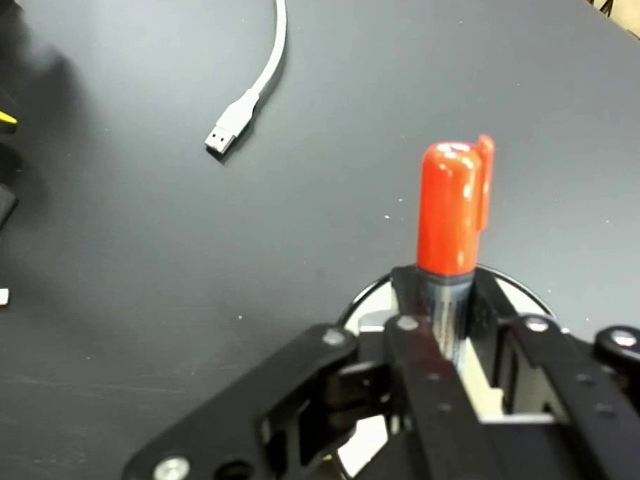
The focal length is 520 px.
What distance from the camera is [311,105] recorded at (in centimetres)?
30.5

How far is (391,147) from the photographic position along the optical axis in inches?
11.82

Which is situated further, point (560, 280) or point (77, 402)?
point (560, 280)

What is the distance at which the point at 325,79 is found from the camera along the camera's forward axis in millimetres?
311

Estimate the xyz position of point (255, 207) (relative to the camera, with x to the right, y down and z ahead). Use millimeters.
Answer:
(-35, -18, 284)

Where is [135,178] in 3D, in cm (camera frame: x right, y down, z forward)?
(-9.8, -3.3, 28.4)

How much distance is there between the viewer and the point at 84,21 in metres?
0.311

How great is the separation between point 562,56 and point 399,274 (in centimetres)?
25.0

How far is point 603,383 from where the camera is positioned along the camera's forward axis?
3.69 inches

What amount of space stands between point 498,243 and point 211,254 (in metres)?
0.158

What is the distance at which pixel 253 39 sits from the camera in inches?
12.41

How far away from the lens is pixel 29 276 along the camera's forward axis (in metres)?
0.265

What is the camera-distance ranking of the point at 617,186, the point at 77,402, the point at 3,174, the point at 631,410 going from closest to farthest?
the point at 631,410
the point at 77,402
the point at 3,174
the point at 617,186

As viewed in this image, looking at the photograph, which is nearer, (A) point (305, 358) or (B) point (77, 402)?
(A) point (305, 358)

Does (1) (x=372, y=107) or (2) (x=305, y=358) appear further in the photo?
(1) (x=372, y=107)

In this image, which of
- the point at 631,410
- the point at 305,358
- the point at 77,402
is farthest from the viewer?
the point at 77,402

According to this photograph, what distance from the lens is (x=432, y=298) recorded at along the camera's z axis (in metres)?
0.153

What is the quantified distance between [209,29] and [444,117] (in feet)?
0.492

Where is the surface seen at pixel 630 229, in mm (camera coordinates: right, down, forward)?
(183, -7, 296)

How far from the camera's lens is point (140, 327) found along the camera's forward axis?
26.1 centimetres

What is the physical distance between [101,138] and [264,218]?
0.098 m

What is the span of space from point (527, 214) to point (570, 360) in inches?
8.11

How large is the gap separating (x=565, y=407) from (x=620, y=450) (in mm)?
14
